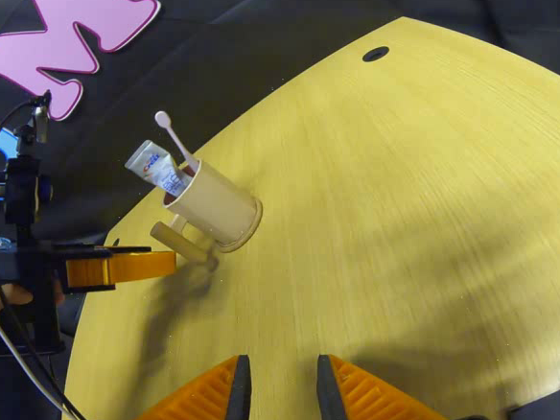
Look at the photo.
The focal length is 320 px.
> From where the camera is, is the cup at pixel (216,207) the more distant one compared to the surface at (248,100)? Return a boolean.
false
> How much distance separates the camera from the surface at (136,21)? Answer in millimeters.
about 438 mm
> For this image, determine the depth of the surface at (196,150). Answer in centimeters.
about 74.6 cm
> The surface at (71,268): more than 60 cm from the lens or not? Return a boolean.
false
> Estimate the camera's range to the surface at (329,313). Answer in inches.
about 9.1 in
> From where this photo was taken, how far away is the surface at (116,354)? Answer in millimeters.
about 427 mm
